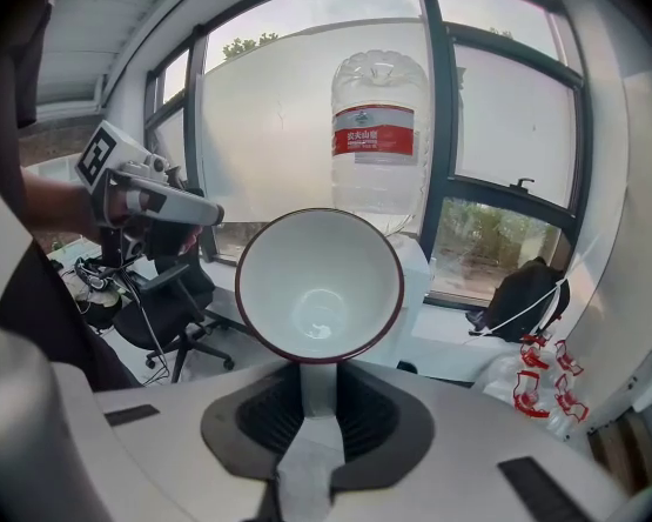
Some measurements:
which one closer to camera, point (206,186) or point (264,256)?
point (264,256)
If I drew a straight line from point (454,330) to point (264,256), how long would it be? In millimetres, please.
around 1032 millimetres
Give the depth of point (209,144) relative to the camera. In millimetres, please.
around 1097 millimetres
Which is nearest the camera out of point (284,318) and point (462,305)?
point (284,318)
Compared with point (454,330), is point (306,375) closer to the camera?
yep
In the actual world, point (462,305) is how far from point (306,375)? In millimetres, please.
around 1175 millimetres
